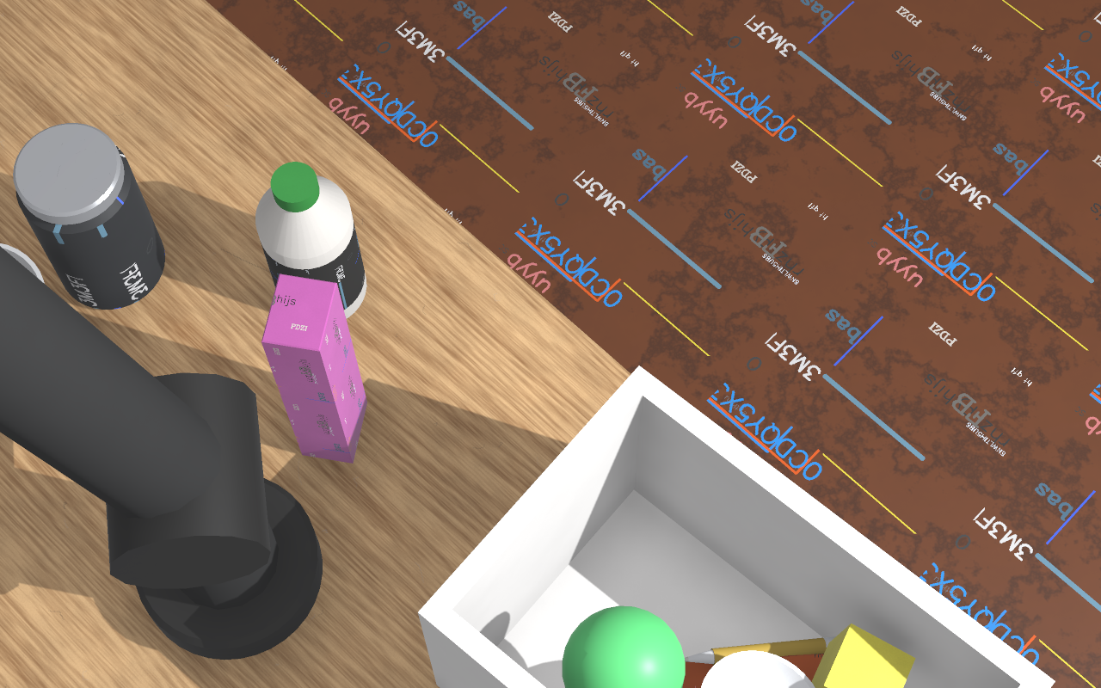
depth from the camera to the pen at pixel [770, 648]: 3.8 feet
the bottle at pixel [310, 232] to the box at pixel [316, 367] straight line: 0.4 feet
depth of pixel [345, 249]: 4.2 feet
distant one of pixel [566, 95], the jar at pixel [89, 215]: Pixel [566, 95]
